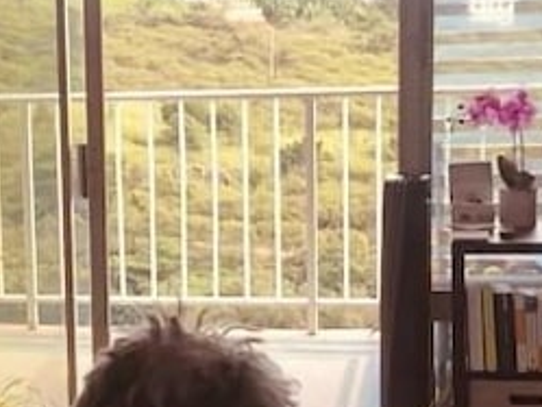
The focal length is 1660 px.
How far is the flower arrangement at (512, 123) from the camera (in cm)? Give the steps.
Edge pixels: (511, 90), (511, 189)
Actual span ≈ 27.1 cm
Span in the image = 189 - 90 = 99 px
Depth = focal length · actual span / span in the image = 1660 · 27.1 / 99 = 454.4 cm
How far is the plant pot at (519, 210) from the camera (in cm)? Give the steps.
Edge pixels: (517, 188), (517, 238)
Actual span ≈ 13.6 cm
Span in the image = 238 - 188 = 50 px
Depth = focal length · actual span / span in the image = 1660 · 13.6 / 50 = 451.5 cm
